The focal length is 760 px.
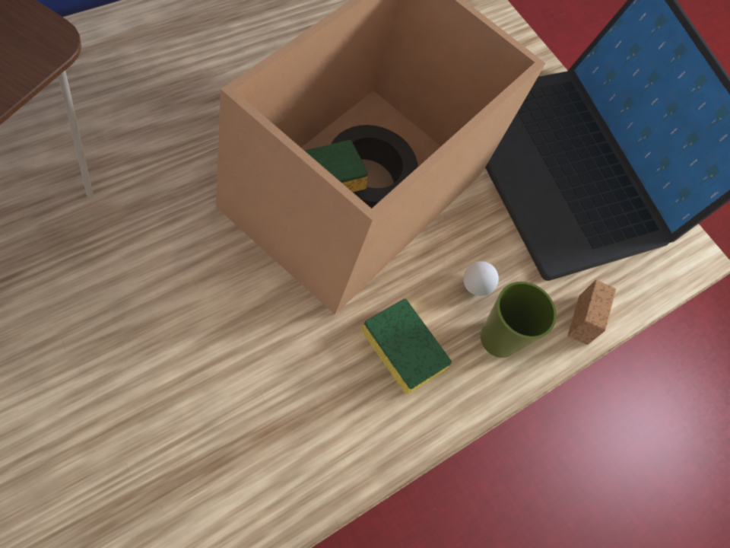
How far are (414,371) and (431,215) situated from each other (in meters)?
0.21

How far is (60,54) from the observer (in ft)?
2.19

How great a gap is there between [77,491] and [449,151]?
503 mm

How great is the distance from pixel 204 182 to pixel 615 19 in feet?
2.00

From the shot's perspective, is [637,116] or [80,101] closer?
[80,101]

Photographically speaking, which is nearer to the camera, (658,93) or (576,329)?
(576,329)

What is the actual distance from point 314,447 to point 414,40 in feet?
1.67

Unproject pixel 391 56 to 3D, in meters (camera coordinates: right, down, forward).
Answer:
(0.034, -0.284, 0.990)

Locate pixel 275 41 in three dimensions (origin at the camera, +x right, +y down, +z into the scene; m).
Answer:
(-0.126, -0.328, 1.068)

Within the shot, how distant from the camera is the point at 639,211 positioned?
104.1 centimetres

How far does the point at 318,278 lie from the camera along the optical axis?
0.86 m

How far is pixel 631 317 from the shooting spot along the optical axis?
97.7 cm

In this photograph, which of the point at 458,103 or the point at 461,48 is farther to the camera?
the point at 458,103

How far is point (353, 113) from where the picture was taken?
40.71 inches

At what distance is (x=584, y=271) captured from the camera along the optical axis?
994 millimetres

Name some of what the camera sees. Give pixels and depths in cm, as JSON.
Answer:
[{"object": "box", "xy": [591, 312], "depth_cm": 91.0}, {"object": "cup", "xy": [521, 317], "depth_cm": 90.9}]

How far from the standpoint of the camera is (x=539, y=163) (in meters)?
1.05

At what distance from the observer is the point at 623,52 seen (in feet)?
3.44
